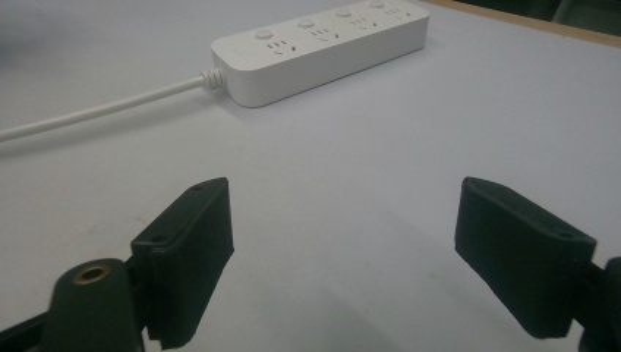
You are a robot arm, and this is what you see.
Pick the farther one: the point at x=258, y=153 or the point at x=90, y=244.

As for the point at x=258, y=153 and the point at x=90, y=244, the farther away is the point at x=258, y=153.

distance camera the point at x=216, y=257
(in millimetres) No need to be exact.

Relative to the camera, the point at x=216, y=257 sits at a depth of 84 mm.

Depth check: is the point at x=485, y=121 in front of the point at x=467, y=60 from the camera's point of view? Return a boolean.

true

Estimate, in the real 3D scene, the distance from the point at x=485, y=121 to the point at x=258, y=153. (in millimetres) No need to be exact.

As the crow flies, the point at x=485, y=121 to the point at x=258, y=153 is 167 mm.

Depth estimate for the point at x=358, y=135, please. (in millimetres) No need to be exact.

Seen from the camera, the point at x=358, y=135 lies at a depth of 221 mm.

